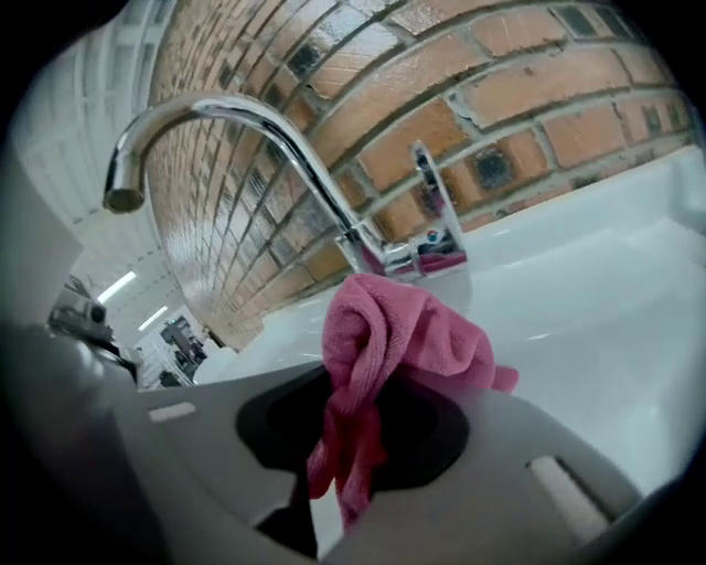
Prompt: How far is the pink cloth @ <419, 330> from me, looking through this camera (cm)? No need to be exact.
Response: 8 centimetres

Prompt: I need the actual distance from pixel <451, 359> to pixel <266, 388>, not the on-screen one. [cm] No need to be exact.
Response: 9 centimetres

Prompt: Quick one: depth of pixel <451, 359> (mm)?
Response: 77 millimetres

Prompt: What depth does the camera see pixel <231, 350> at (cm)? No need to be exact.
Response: 184 centimetres

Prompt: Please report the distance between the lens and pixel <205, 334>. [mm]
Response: 2626 millimetres

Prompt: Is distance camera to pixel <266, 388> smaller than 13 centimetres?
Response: Yep

